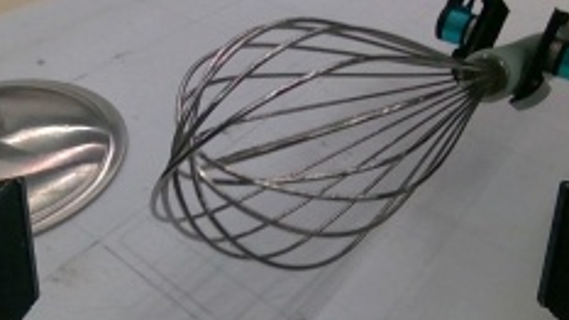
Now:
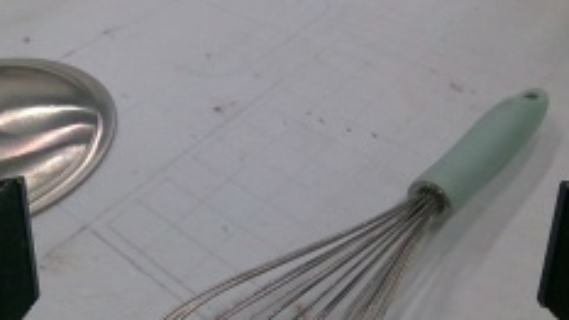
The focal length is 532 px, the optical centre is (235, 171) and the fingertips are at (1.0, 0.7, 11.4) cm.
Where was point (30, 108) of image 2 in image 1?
[45, 128]
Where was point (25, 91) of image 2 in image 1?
[40, 111]
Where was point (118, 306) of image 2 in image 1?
[129, 318]
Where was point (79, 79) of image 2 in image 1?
[92, 101]
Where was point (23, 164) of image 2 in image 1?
[37, 181]
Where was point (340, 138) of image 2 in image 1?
[342, 160]
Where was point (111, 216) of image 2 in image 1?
[122, 231]
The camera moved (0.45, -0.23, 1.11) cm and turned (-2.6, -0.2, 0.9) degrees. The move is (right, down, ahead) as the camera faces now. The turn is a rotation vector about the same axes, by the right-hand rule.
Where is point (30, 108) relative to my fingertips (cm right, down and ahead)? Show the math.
Same point in image 1: (45, 128)
Lens distortion: small
Without the rotation = (45, 128) rotated by (2.6, 0.2, -0.9) degrees = (45, 107)
Disparity in x = 45 - 30 = 15 px
Pixels from centre = 45 - 235 = -190 px
Depth = (focal length * move right - pixels from centre * move ahead) / disparity = (532 * 0.45 - (-190) * 1.11) / 15 = (239.4 - (-210.9)) / 15 = 450.3 / 15 = 30.0 cm
Right of the camera = (x - centre x) * depth / focal length = (30 - 235) * 30.0 / 532 = -11.6 cm
Down from the camera = (y - centre y) * depth / focal length = (108 - 171) * 30.0 / 532 = -3.6 cm
Offset = (right, down, depth) - fingertips = (-11.6, -3.6, 30.0) - (1.0, 0.7, 11.4) = (-12.6, -4.3, 18.6) cm
Between the fingers? no
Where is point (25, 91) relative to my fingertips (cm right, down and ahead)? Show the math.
Same point in image 1: (40, 111)
Lens distortion: small
Without the rotation = (40, 111) rotated by (2.6, 0.2, -0.9) degrees = (40, 90)
Disparity in x = 40 - 25 = 15 px
Pixels from centre = 40 - 235 = -195 px
Depth = (focal length * move right - pixels from centre * move ahead) / disparity = (532 * 0.45 - (-195) * 1.11) / 15 = (239.4 - (-216.45)) / 15 = 455.85 / 15 = 30.4 cm
Right of the camera = (x - centre x) * depth / focal length = (25 - 235) * 30.4 / 532 = -12.0 cm
Down from the camera = (y - centre y) * depth / focal length = (91 - 171) * 30.4 / 532 = -4.6 cm
Offset = (right, down, depth) - fingertips = (-12.0, -4.6, 30.4) - (1.0, 0.7, 11.4) = (-13.0, -5.3, 19.0) cm
Between the fingers? no
